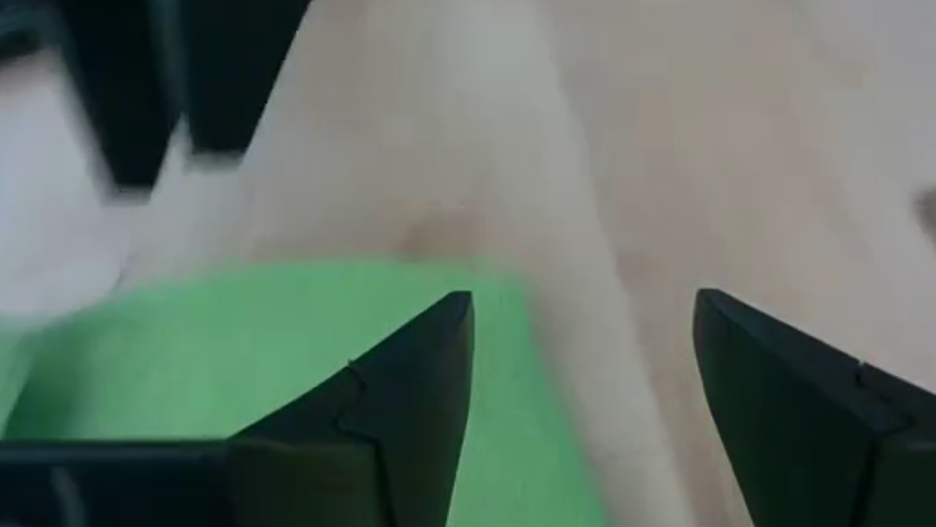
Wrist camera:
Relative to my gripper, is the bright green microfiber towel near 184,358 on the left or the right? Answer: Left
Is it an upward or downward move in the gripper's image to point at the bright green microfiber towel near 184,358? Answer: Down
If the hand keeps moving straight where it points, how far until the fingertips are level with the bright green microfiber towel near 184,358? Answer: 0.082 m
